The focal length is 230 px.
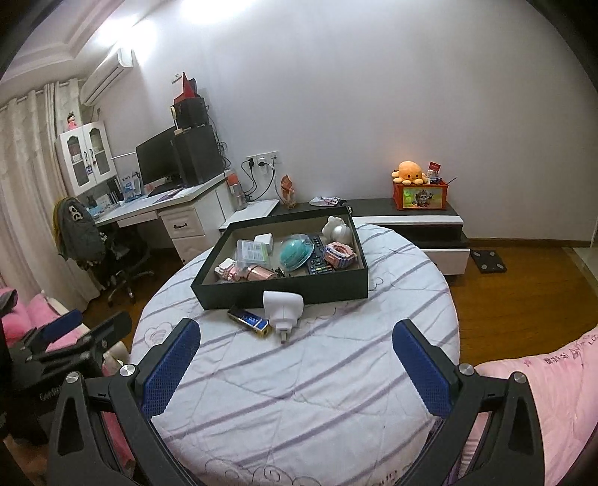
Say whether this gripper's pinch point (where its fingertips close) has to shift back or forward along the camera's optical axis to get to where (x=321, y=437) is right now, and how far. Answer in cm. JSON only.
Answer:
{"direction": "forward", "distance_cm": 4.5}

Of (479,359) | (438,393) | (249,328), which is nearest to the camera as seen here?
(438,393)

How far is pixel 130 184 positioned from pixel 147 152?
2.040 ft

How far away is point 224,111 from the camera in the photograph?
133.1 centimetres

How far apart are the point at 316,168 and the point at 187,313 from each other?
1320 millimetres

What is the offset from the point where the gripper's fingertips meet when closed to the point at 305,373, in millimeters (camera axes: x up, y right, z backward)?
(-101, 11, -118)

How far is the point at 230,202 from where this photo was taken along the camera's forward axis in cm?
155.2

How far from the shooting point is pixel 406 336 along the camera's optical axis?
9.3 cm

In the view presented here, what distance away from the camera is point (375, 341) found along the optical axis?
0.866 ft

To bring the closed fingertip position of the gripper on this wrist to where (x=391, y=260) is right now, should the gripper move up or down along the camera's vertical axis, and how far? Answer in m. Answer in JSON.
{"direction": "up", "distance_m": 0.030}

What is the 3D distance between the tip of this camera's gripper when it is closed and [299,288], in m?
0.20

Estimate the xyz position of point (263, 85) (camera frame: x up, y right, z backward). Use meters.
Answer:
(1.109, -0.206, -1.187)

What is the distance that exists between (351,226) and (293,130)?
1.17 metres

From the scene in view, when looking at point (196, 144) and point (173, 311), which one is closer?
point (173, 311)

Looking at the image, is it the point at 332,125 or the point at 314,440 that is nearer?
the point at 314,440

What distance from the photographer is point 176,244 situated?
1.37 metres

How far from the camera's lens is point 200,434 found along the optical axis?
18.8cm

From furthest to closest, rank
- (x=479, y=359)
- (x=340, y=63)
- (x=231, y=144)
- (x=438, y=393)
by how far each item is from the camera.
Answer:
1. (x=231, y=144)
2. (x=340, y=63)
3. (x=479, y=359)
4. (x=438, y=393)

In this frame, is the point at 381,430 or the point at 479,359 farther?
the point at 479,359

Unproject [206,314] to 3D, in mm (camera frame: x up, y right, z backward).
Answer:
(-99, -150, -361)

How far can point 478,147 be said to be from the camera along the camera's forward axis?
3.423ft

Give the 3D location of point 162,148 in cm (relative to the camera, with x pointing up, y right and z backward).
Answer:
(82.3, -101.3, -140.4)

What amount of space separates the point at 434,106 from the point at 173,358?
1.63 metres

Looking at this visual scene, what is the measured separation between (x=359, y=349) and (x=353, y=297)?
91 millimetres

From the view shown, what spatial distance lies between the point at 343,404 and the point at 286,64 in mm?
1624

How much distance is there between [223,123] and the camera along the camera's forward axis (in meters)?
1.38

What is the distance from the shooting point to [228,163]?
155.4 cm
